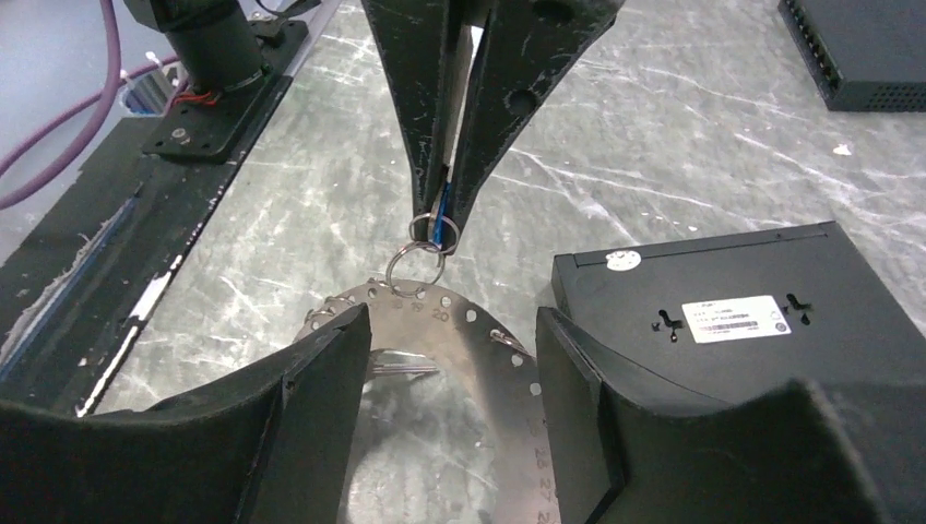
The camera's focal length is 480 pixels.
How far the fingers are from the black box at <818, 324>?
0.186 metres.

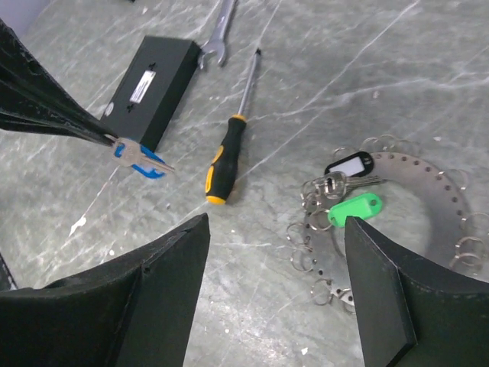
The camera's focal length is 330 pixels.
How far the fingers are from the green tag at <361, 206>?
0.162 metres.

